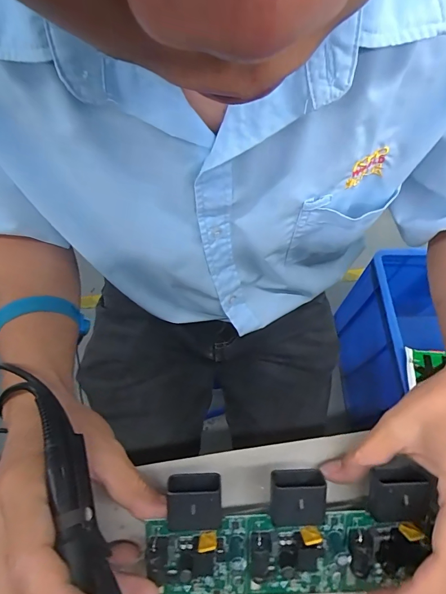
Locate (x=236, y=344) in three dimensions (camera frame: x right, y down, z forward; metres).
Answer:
(0.019, 0.067, 0.505)

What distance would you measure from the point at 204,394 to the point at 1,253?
1.097ft

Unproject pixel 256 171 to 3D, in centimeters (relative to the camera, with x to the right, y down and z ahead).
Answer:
(2.6, -9.5, 27.4)

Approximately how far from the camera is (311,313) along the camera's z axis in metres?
0.512

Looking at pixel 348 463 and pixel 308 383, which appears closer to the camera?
pixel 348 463

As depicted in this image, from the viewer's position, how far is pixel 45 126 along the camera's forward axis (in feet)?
0.805

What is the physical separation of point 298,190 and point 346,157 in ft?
0.138

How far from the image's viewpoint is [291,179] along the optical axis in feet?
0.908

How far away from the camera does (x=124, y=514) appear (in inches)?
10.00

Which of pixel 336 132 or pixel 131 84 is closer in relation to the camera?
pixel 131 84

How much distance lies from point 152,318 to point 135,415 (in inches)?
5.07

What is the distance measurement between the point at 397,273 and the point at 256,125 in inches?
29.31

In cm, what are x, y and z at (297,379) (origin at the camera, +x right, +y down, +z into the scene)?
(10.5, 11.7, 50.1)

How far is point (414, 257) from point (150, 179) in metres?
0.698

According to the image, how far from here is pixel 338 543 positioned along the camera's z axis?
221mm

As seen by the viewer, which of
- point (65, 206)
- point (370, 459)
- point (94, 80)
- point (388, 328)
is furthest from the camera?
point (388, 328)

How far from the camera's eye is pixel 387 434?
23.2 cm

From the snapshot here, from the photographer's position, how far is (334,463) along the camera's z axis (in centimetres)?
24.9

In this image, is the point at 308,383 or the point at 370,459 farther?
the point at 308,383

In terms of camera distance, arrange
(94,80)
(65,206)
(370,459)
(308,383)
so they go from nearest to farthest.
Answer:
1. (94,80)
2. (370,459)
3. (65,206)
4. (308,383)

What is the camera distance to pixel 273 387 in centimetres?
49.7

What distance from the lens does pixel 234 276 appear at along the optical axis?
1.294 ft

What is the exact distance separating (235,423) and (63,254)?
335mm
